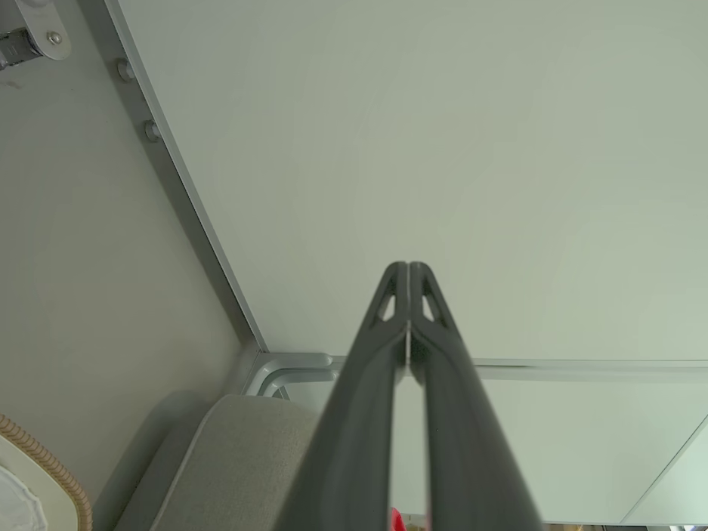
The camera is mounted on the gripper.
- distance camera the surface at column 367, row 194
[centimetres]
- about 61.1 cm
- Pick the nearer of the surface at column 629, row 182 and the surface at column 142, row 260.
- the surface at column 629, row 182
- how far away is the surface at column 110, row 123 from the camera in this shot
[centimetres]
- about 59.3 cm
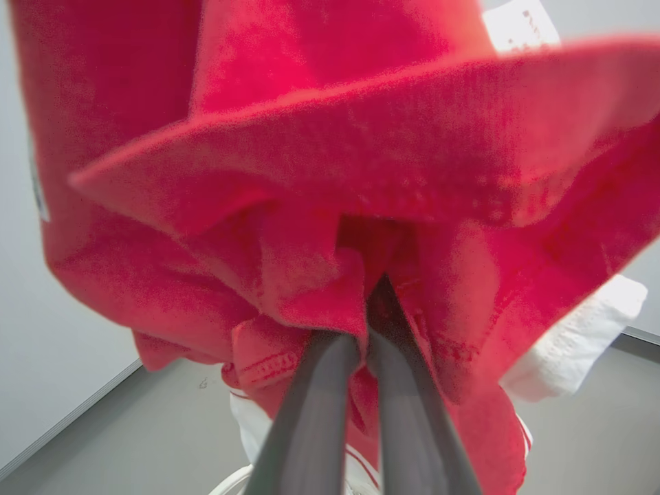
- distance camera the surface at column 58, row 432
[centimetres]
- about 52.6 cm
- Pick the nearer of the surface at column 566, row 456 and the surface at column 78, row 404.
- the surface at column 566, row 456
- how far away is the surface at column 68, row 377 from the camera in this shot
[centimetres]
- about 51.0 cm
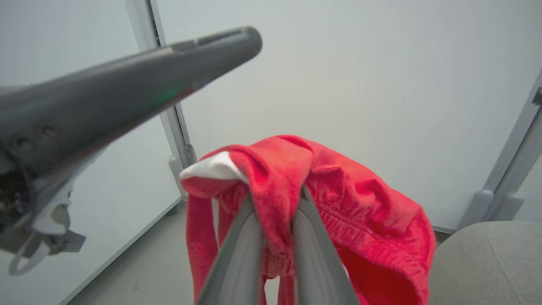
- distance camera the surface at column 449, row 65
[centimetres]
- about 43.0 cm
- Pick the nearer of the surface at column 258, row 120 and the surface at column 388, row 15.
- the surface at column 388, row 15
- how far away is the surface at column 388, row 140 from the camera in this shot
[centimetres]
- about 55.0 cm
